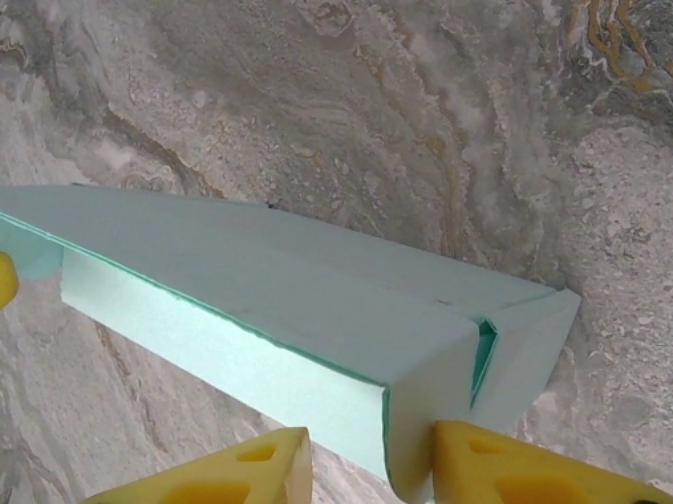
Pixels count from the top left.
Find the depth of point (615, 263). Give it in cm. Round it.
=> approximately 18 centimetres
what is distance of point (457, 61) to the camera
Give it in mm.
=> approximately 215 millimetres
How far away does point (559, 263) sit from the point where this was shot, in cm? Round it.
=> approximately 19 centimetres
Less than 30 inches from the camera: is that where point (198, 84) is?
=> yes
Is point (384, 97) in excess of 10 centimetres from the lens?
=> yes
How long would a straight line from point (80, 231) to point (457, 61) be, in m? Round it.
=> approximately 0.16 metres
